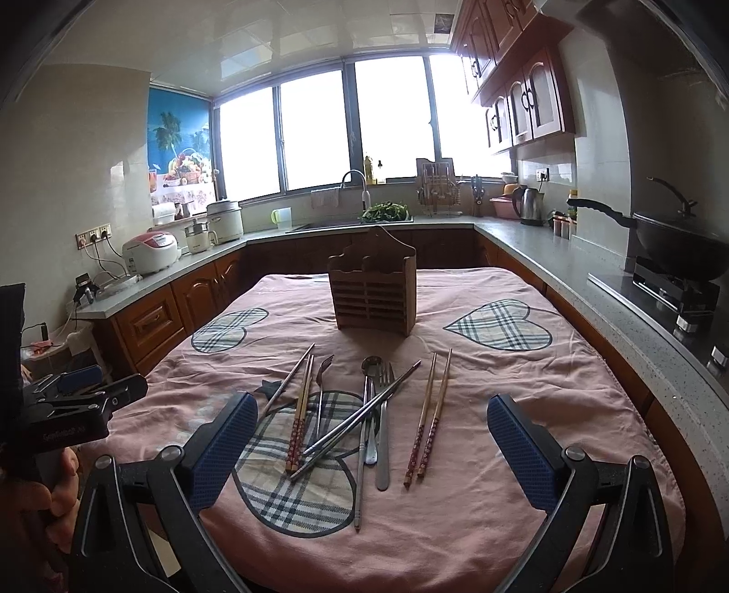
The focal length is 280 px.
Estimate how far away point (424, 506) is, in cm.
20.4
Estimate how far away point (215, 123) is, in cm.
195.7
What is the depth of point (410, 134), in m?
1.928
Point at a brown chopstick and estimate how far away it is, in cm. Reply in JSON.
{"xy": [444, 382], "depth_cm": 35.6}
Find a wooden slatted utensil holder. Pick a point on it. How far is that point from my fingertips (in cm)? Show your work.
Where the fingertips would meet: pixel (372, 390), depth ≈ 12.9 cm
Wooden slatted utensil holder: pixel (373, 278), depth ≈ 47.4 cm
Ahead = object depth - fingertip depth = 47.4 - 12.9 = 34.5 cm
Right of the fingertips ≈ 0.4 cm
Down from the fingertips ≈ -9.5 cm
Total distance = √(ahead² + right² + down²) = √(34.5² + 0.4² + (-9.5)²) = 35.8 cm
